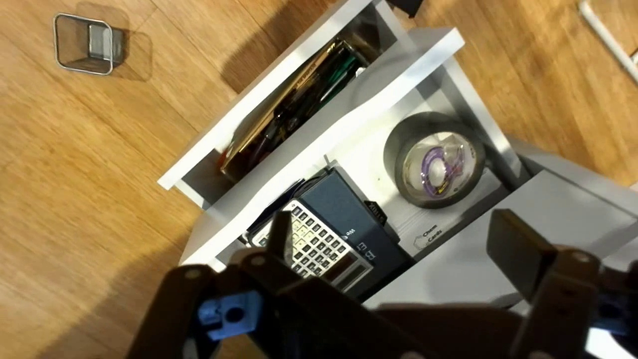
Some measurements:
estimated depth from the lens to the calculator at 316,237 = 41.3 centimetres
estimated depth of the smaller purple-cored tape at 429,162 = 37.6 centimetres
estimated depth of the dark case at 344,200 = 41.2 centimetres
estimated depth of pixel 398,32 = 39.3 centimetres
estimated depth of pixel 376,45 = 42.1 centimetres
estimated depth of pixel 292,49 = 42.1 centimetres
